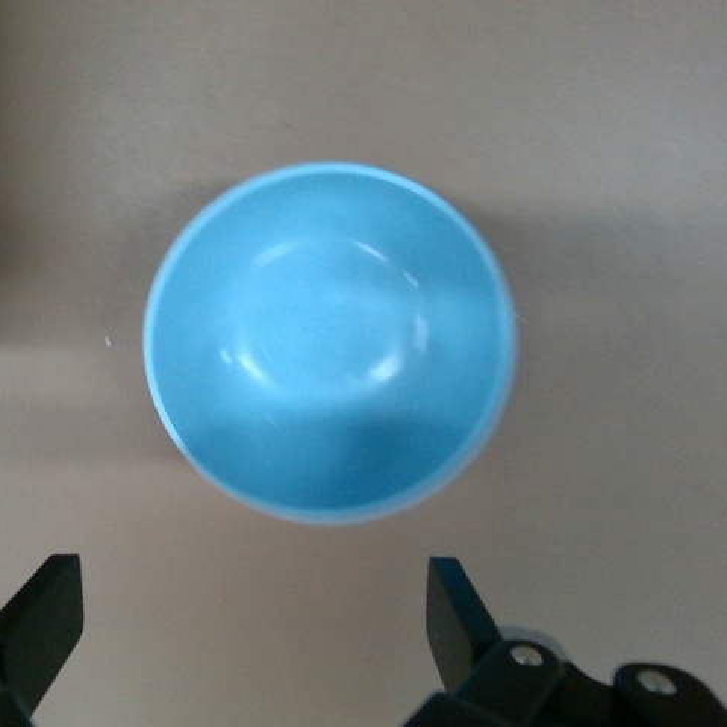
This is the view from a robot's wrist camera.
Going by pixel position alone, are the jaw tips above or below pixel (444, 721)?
above

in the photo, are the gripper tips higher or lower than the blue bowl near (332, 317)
lower

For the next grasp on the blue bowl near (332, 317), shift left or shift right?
right

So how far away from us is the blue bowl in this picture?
approximately 0.259 metres

